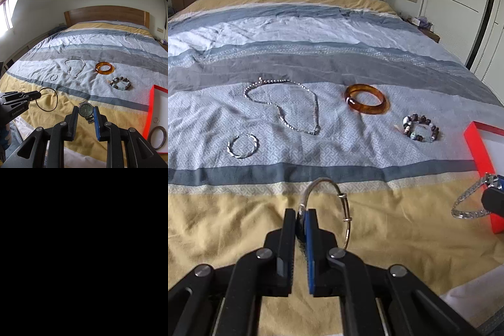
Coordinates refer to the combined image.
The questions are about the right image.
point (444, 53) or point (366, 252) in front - point (366, 252)
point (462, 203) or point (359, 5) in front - point (462, 203)
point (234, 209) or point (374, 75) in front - point (234, 209)
